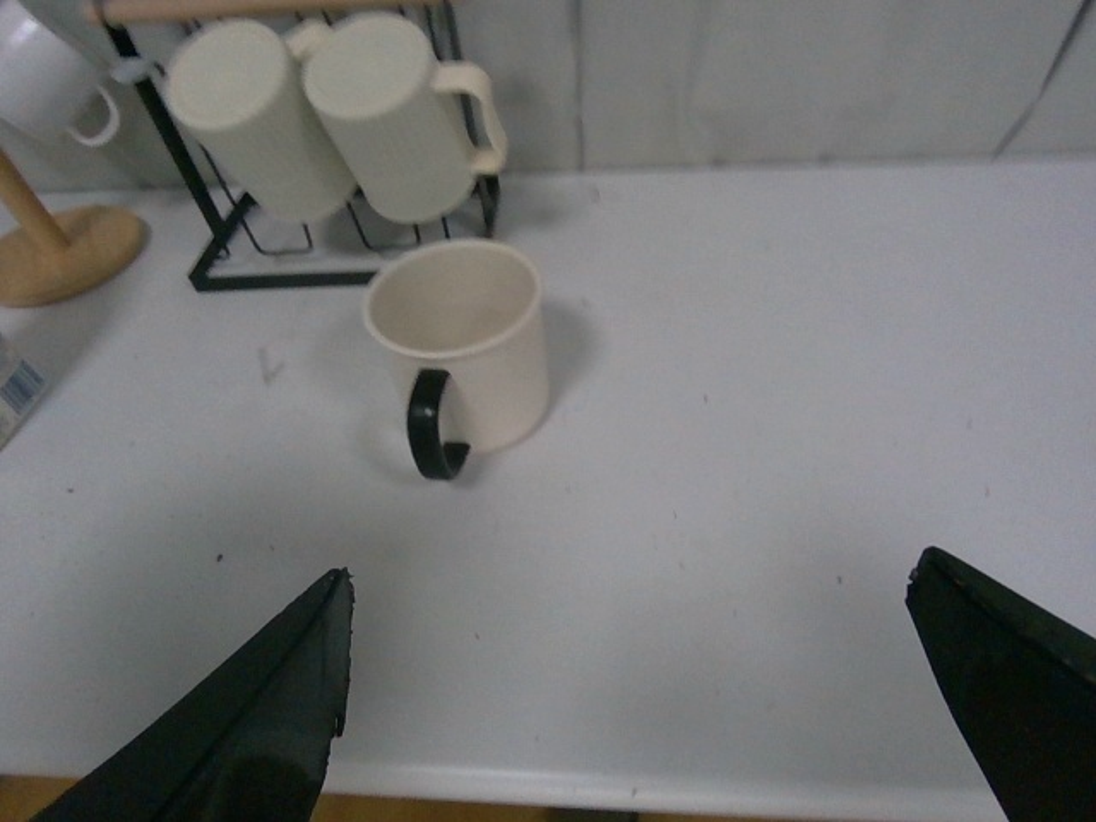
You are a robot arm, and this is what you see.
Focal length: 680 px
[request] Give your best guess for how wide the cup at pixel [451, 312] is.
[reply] approximately 7.8 cm
